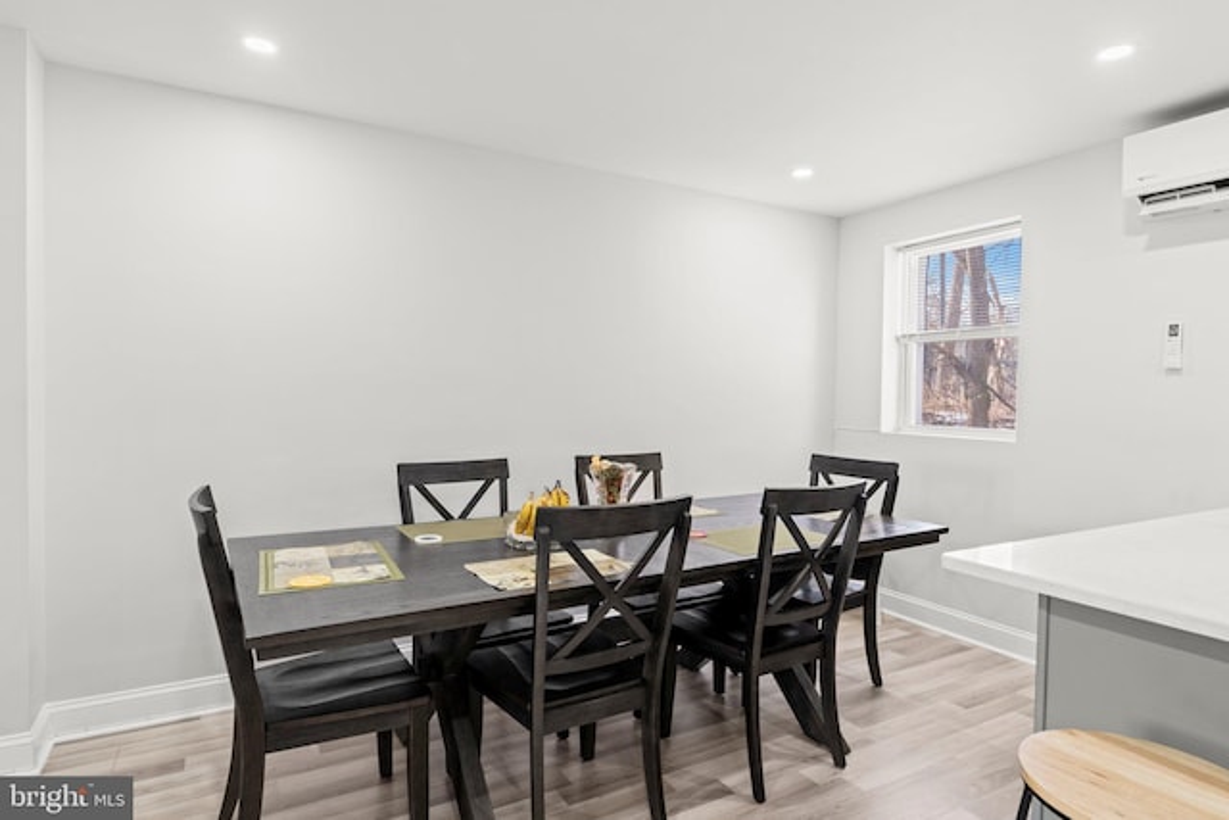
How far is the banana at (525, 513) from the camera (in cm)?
250.6
